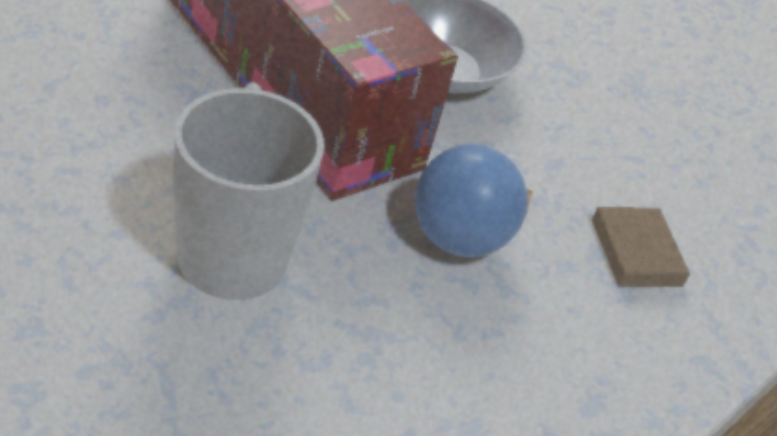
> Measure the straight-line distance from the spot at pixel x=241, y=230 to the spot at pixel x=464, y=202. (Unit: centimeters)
13.4
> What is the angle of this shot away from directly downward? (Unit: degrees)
46
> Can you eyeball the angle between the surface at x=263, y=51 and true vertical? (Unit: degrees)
0
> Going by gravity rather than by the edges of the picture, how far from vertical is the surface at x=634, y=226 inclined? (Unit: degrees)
90
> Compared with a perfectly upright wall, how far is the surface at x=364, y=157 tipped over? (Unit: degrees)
0
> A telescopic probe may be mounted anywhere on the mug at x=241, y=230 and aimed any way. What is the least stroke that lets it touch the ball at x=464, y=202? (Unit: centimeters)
7.1
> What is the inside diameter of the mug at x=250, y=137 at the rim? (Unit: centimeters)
7.1
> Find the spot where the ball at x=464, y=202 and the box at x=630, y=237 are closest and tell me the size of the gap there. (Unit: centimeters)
6.2
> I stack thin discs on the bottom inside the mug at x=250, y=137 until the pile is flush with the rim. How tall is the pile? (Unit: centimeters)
9.0
